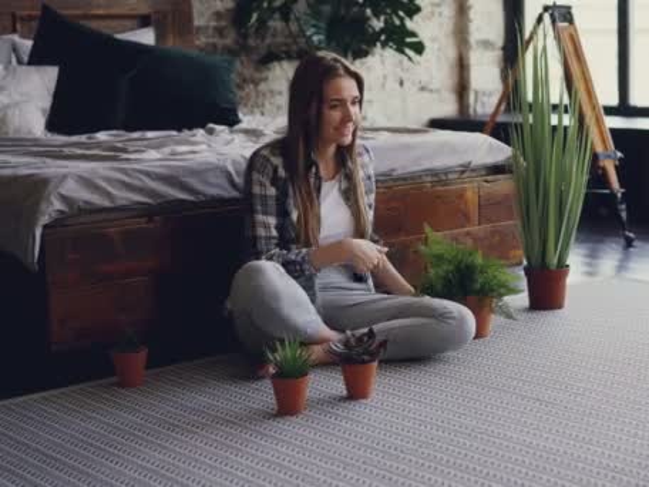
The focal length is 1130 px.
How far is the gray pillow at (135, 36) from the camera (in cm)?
552.7
